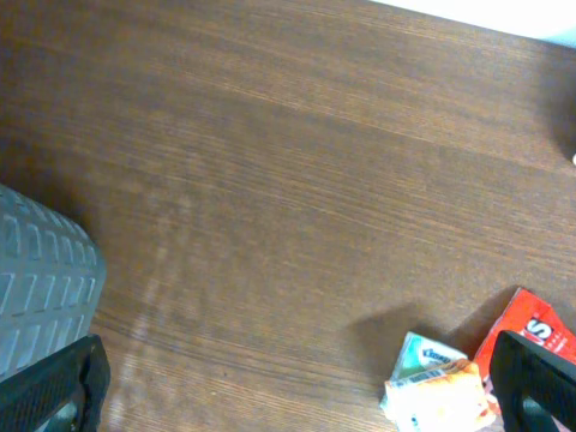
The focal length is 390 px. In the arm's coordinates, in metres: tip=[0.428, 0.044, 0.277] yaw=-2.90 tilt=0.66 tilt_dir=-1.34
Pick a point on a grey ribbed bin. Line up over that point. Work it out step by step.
Grey ribbed bin: at (11, 269)
Going straight down, the gripper lands at: (298, 312)
Gap right in the image ≈ -0.168 m
Gap up in the image ≈ 0.028 m
Image right, in the arm's axes = (cos(yaw), sin(yaw)) = (cos(-2.90), sin(-2.90)) = (-0.971, -0.239)
Image up, in the arm's axes = (-sin(yaw), cos(yaw)) = (0.239, -0.971)
Move = gap right * image right + gap up * image up = -0.168 * (-0.971, -0.239) + 0.028 * (0.239, -0.971) = (0.170, 0.013) m
Goal = tip + move = (0.428, 0.044) + (0.170, 0.013) = (0.598, 0.057) m
Distance to move = sqrt(0.170^2 + 0.013^2) = 0.170 m
Lined up to begin with (within 0.02 m)? 0.170 >= 0.02, so no
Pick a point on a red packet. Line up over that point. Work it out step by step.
Red packet: at (529, 318)
Going straight down, the gripper lands at: (298, 312)
Gap right in the image ≈ 0.219 m
Gap up in the image ≈ -0.005 m
Image right, in the arm's axes = (cos(yaw), sin(yaw)) = (cos(-2.90), sin(-2.90)) = (-0.971, -0.239)
Image up, in the arm's axes = (-sin(yaw), cos(yaw)) = (0.239, -0.971)
Move = gap right * image right + gap up * image up = 0.219 * (-0.971, -0.239) + (-0.005) * (0.239, -0.971) = (-0.214, -0.047) m
Goal = tip + move = (0.428, 0.044) + (-0.214, -0.047) = (0.214, -0.003) m
Distance to move = sqrt((-0.214)^2 + (-0.047)^2) = 0.219 m
Lined up to begin with (within 0.02 m)? 0.219 >= 0.02, so no
